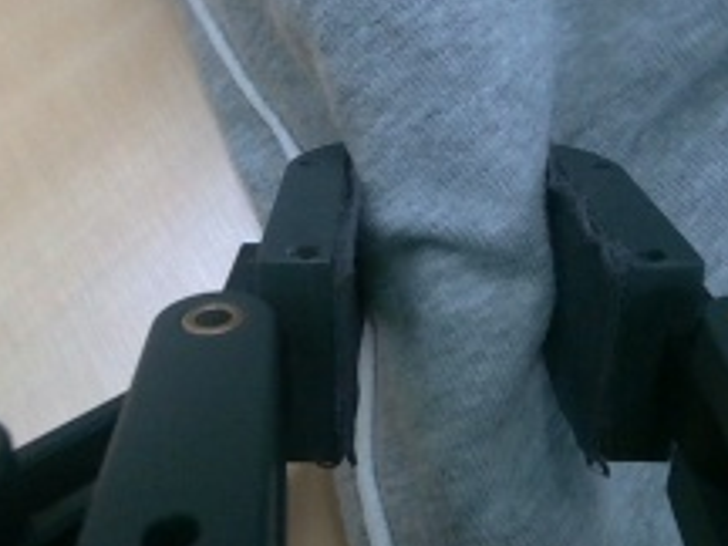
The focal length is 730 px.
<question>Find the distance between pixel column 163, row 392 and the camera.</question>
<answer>6.4 centimetres.</answer>
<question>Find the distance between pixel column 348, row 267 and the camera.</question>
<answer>8.2 centimetres.</answer>
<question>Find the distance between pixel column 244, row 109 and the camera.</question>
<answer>11.5 centimetres.</answer>
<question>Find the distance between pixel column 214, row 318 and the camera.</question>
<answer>7.5 centimetres.</answer>
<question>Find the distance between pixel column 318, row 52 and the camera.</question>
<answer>9.5 centimetres.</answer>
